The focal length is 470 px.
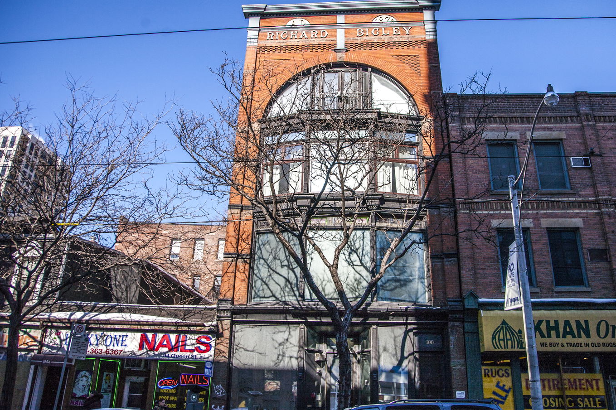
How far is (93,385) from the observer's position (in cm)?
1576

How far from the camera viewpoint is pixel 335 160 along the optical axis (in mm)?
12354

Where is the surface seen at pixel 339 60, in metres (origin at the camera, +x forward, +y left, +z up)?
(19.09, -1.30, 5.94)

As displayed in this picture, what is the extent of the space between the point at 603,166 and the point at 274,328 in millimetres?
12779

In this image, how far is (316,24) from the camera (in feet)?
65.7

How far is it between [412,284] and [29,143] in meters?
14.3

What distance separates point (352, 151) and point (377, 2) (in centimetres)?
1031

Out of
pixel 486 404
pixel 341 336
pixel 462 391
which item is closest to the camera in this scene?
pixel 486 404

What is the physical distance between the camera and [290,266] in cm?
1624

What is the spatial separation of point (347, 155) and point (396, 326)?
5.72 metres

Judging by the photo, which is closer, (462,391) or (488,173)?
(462,391)

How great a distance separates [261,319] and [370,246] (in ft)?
14.3

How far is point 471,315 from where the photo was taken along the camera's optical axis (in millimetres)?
14645

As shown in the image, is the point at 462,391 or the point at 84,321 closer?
the point at 462,391

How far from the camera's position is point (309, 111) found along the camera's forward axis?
45.9 feet

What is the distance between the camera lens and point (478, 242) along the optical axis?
15718mm

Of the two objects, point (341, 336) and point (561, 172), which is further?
point (561, 172)

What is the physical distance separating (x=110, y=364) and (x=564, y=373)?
1464 cm

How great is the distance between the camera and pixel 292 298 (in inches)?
622

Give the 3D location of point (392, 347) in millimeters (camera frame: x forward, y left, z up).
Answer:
(14732, -2675, -4512)

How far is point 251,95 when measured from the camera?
14470 millimetres

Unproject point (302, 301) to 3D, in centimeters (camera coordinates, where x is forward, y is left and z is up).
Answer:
(1554, 18, -321)

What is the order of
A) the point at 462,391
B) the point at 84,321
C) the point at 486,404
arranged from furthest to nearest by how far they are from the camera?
the point at 84,321 → the point at 462,391 → the point at 486,404
